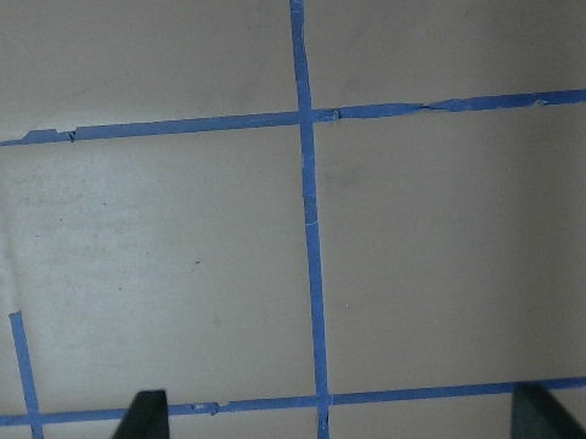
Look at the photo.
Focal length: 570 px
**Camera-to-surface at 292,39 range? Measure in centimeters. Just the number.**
41.5

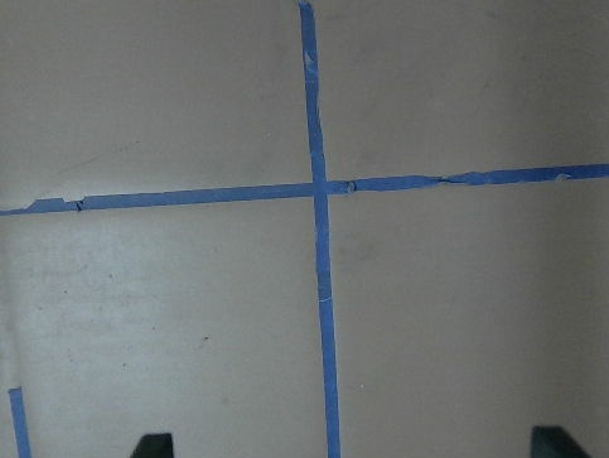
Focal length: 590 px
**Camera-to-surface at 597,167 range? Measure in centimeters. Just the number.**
42.9

